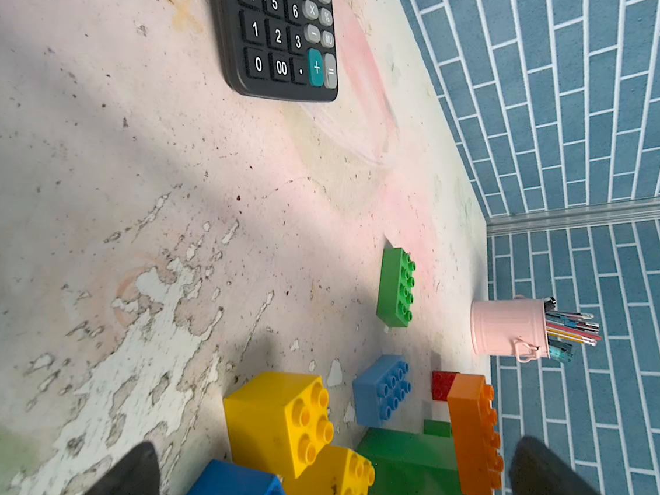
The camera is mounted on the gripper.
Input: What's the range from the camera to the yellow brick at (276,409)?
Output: 176 millimetres.
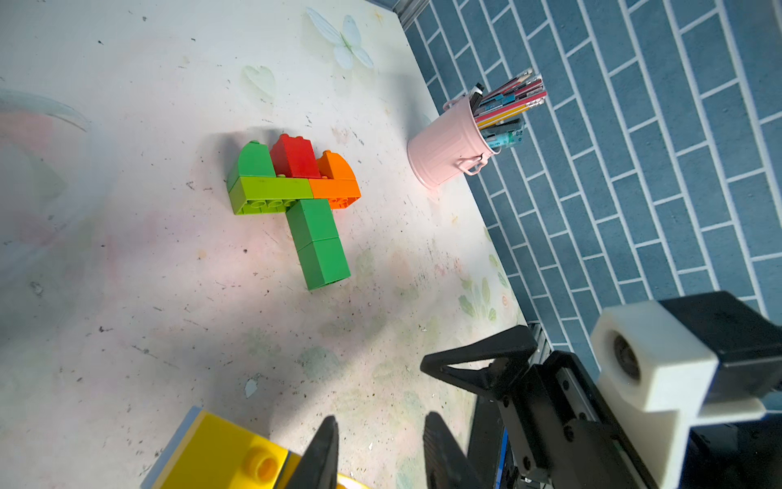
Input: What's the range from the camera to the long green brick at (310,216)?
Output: 258 millimetres.
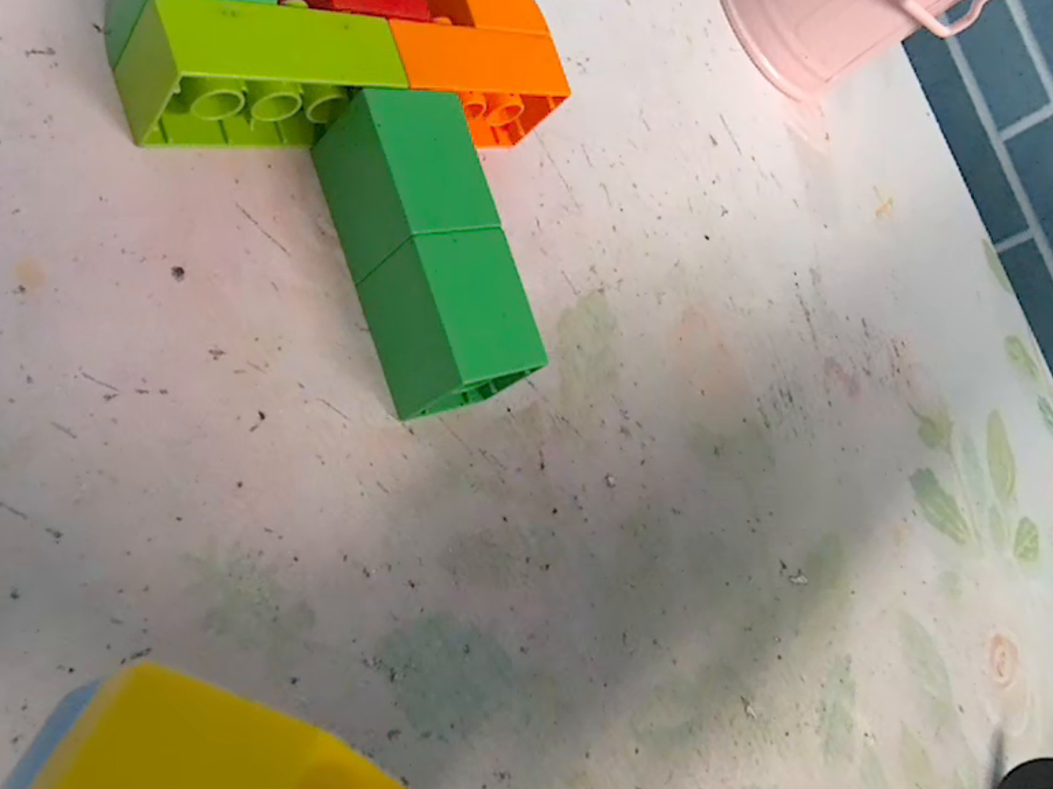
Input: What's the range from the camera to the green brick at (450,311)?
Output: 239 millimetres.
